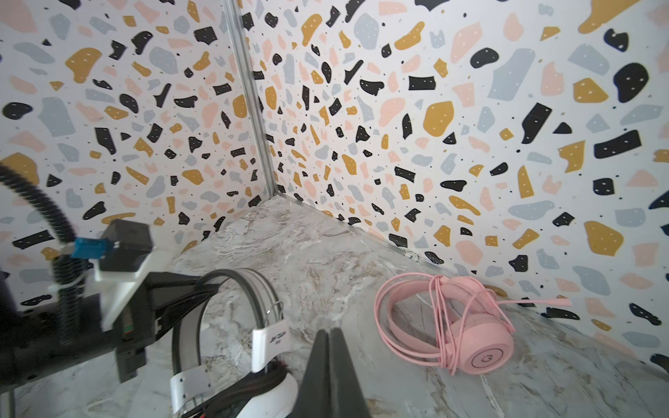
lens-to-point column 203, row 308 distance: 12.2 in
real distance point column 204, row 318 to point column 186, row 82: 22.5 in
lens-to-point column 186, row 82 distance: 25.0 in
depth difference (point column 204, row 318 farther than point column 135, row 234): 12.9 in
